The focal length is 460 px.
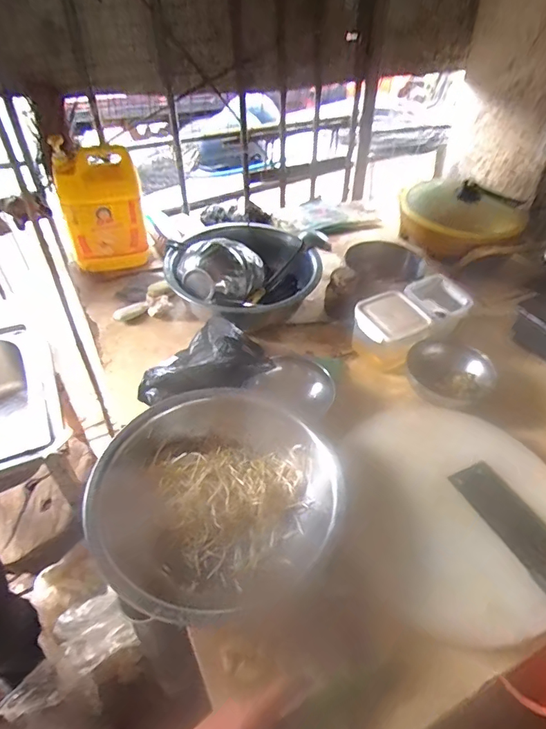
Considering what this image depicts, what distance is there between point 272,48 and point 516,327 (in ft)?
3.16

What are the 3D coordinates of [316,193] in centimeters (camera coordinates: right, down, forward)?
(14.4, -56.9, 152.7)

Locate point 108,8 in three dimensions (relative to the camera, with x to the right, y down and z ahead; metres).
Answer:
(-0.355, -0.765, 0.987)

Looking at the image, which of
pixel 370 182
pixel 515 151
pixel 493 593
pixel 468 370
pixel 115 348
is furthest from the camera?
pixel 370 182

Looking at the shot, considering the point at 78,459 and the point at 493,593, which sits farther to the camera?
the point at 78,459

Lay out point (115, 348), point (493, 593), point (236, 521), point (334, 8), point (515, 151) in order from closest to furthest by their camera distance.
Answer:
point (493, 593) → point (236, 521) → point (115, 348) → point (334, 8) → point (515, 151)

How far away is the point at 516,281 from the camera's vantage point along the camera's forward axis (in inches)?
50.11

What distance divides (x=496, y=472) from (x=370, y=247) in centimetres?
65.5

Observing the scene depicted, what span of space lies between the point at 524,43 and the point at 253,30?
72.1cm

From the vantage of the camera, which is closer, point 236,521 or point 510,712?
point 236,521

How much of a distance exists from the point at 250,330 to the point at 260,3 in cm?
83.5

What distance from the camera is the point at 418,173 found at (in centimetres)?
222.1

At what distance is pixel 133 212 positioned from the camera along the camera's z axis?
3.732ft

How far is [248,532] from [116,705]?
0.87 m

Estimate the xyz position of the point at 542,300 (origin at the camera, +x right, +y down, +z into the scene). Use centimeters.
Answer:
(61.1, -14.5, 103.8)

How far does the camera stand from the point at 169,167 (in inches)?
59.72

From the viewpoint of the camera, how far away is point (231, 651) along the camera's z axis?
0.61 meters

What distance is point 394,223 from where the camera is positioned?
145.5cm

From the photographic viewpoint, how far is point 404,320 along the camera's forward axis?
3.123 feet

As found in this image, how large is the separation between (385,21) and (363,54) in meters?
0.09

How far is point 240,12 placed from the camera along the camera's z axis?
113.8cm

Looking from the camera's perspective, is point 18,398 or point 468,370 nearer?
point 468,370

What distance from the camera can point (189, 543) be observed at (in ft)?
2.31
